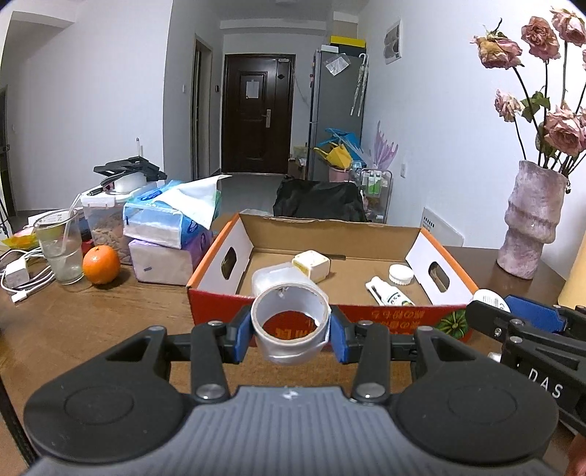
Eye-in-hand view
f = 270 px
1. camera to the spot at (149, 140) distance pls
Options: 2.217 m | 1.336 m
2.217 m
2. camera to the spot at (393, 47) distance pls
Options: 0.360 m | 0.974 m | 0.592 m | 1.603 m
1.603 m
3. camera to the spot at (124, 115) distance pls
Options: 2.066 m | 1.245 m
2.066 m
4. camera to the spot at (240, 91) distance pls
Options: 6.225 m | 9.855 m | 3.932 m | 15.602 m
3.932 m
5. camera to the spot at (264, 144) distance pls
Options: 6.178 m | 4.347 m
4.347 m
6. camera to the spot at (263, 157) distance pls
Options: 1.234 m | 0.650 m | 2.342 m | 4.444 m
4.444 m
